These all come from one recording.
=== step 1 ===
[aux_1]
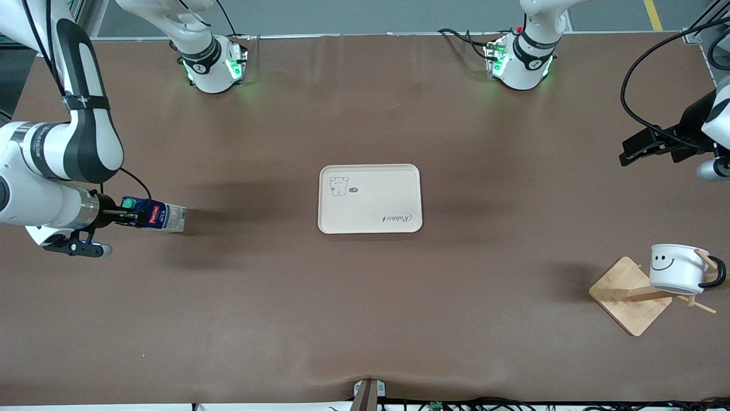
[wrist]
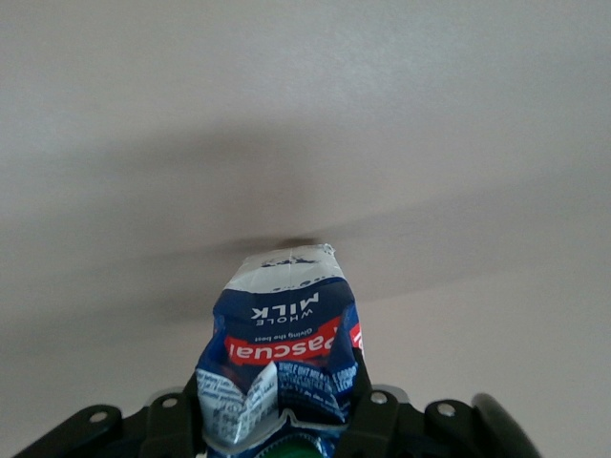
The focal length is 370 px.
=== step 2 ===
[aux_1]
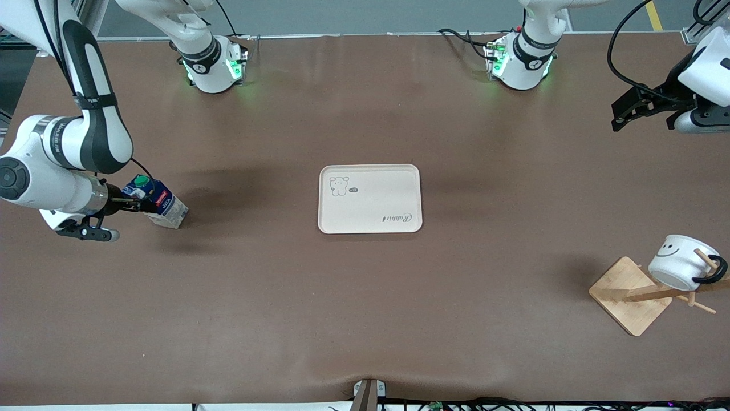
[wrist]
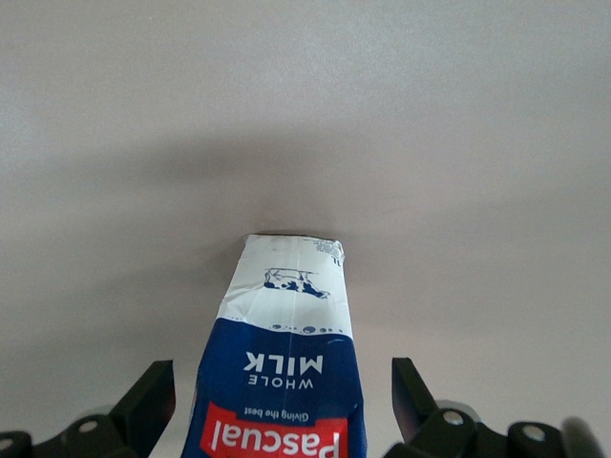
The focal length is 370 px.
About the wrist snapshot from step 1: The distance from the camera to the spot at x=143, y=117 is 295 mm.
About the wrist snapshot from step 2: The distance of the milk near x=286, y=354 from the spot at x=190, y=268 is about 145 mm.
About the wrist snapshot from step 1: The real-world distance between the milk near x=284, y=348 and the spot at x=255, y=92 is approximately 233 mm.
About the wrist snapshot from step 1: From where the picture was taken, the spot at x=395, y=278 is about 352 mm away.
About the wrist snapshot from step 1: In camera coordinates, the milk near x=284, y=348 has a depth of 115 mm.
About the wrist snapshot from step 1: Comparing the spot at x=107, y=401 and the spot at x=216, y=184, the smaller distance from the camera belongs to the spot at x=216, y=184.
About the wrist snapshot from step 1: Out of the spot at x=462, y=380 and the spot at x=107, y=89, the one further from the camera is the spot at x=462, y=380.
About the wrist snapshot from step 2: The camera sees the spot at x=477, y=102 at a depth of 261 mm.
